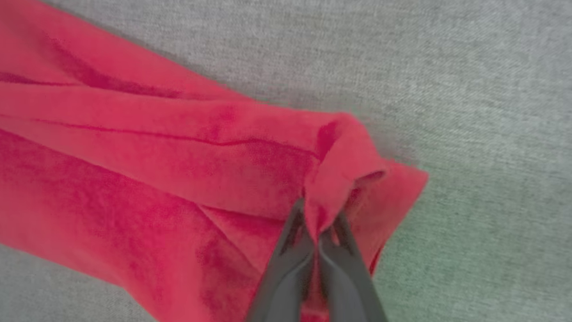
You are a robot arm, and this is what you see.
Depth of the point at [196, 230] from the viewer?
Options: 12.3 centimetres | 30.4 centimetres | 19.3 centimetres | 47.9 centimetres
12.3 centimetres
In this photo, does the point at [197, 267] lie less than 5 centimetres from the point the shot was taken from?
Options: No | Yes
No
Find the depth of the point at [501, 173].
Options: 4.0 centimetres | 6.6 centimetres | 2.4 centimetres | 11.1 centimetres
11.1 centimetres
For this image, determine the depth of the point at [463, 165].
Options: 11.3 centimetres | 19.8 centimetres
11.3 centimetres
